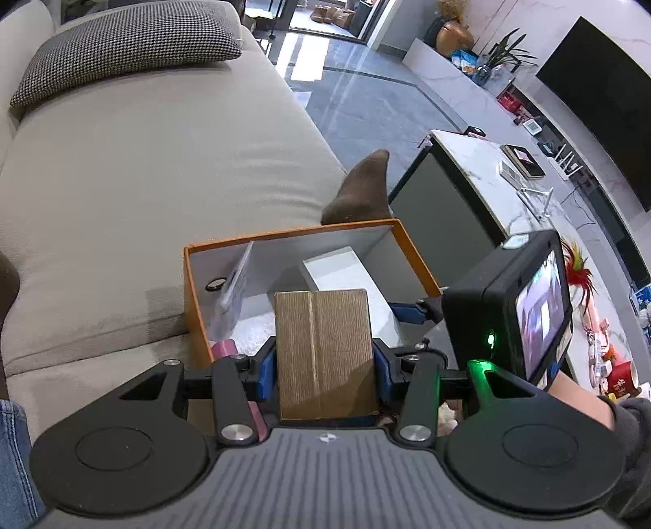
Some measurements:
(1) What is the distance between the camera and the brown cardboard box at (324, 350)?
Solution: 12.4cm.
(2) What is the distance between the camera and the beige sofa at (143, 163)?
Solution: 33.8cm.
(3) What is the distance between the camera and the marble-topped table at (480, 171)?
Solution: 71.6cm.
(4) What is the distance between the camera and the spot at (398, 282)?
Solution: 32.8cm.
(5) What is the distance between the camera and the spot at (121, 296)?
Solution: 25.9cm.
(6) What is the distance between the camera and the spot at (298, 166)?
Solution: 44.8cm.
